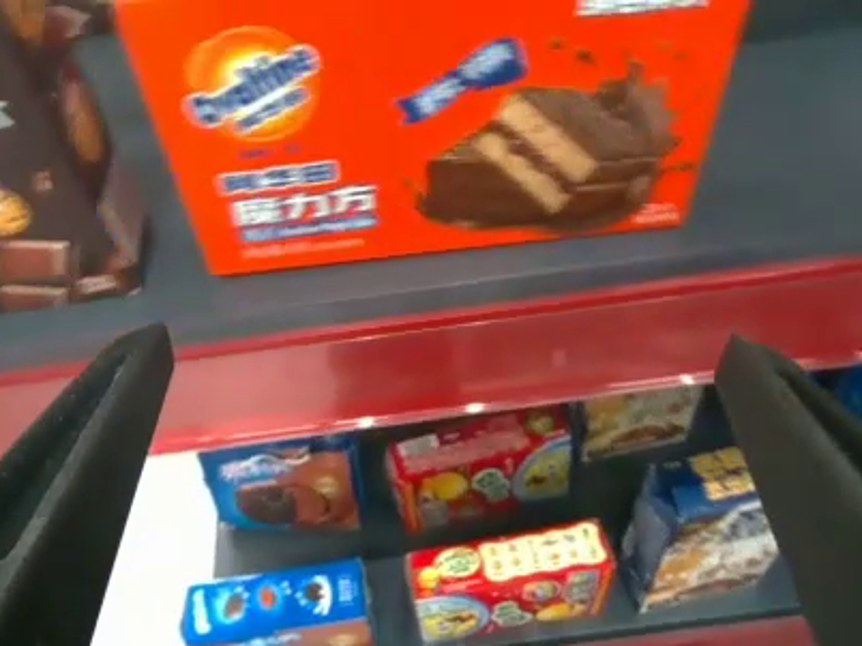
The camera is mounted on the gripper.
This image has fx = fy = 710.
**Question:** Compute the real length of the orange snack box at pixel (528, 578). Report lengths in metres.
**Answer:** 0.121 metres

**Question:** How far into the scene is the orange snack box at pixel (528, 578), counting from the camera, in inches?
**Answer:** 16.4 inches

